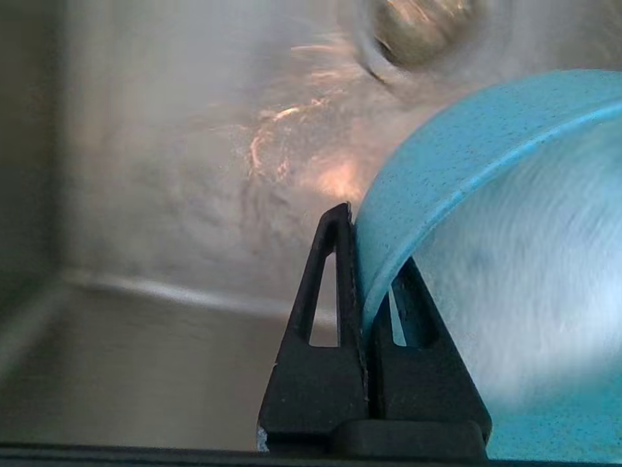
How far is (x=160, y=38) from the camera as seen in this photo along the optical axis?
1.028 ft

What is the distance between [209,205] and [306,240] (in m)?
0.09

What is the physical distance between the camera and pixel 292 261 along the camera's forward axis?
36.9 centimetres

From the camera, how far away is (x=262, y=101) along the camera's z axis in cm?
33.3

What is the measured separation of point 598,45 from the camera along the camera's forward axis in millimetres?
336

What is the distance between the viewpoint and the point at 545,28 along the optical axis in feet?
1.09

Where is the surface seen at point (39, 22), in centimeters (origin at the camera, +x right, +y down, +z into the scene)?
(-16.8, -13.0, 26.0)

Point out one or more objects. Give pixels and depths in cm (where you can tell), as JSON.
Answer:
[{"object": "drain strainer", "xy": [422, 30], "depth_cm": 32.7}, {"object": "teal bowl", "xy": [545, 259]}]

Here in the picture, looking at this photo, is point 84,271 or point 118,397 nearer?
point 118,397

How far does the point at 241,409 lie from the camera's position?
0.912 feet

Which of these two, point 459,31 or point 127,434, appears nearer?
point 127,434

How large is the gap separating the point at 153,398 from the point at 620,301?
262 mm

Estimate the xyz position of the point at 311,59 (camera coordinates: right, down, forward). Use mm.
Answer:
(0, -134, 327)

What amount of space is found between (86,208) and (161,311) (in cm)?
10.2

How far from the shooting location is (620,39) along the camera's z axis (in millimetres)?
336

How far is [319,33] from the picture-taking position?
322 mm

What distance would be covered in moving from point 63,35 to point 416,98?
0.26 metres
